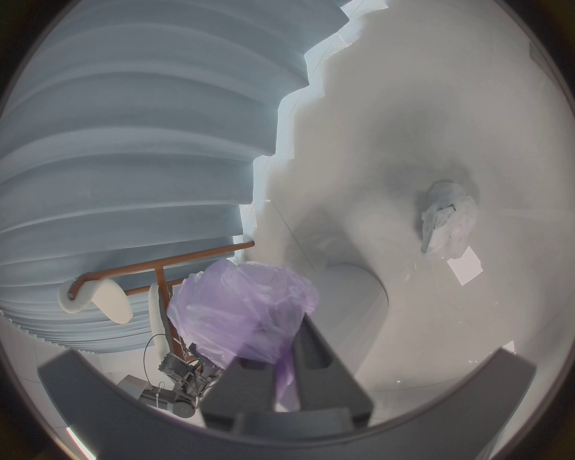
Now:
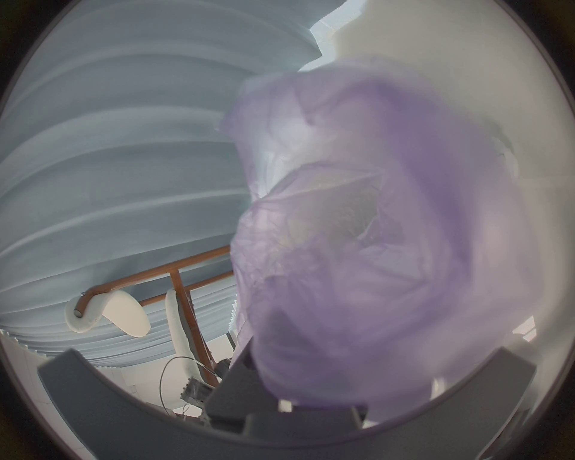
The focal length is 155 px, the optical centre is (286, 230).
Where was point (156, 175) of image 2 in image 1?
[150, 184]
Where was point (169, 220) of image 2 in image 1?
[159, 222]
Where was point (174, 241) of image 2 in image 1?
[162, 241]
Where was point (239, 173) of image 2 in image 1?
[225, 187]
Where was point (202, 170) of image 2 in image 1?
[192, 183]
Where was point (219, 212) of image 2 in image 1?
[205, 219]
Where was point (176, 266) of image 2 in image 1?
[162, 263]
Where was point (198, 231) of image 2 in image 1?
[184, 234]
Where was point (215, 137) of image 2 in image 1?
[206, 153]
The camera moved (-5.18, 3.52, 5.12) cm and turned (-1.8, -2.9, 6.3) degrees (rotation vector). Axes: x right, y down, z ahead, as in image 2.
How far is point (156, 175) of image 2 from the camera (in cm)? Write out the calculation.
In image 1: (150, 184)
Lens distortion: too large to triangulate
Depth ≈ 28.8 cm
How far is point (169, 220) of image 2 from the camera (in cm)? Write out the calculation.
In image 1: (159, 222)
Lens distortion: too large to triangulate
Depth ≈ 40.6 cm
